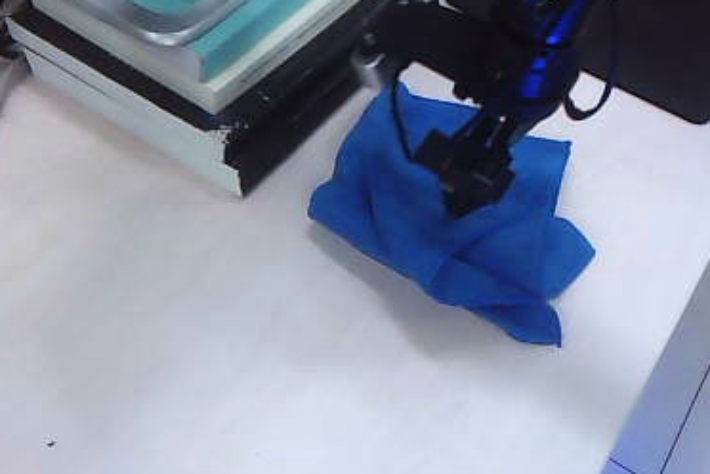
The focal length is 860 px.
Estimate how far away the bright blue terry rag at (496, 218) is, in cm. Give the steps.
Real span ≈ 20.4 cm
Opposite edges: (343, 145), (589, 263)
Span in the image = √((589 − 343)² + (263 − 145)²) = 273 px
Distance from the camera = focal length × real span ÷ span in the image = 860 × 20.4 ÷ 273 = 64.3 cm
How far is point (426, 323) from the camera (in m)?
0.610
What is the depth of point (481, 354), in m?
0.600
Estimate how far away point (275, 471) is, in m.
0.533
